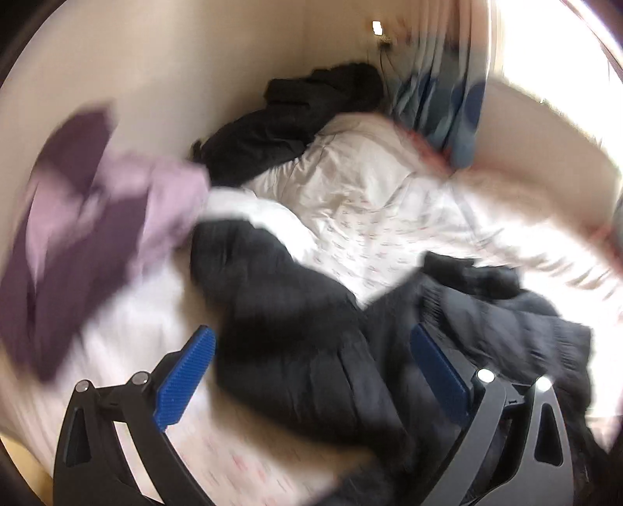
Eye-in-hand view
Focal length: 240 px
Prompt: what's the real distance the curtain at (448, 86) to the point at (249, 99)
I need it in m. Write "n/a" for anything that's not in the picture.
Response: Approximately 0.731 m.

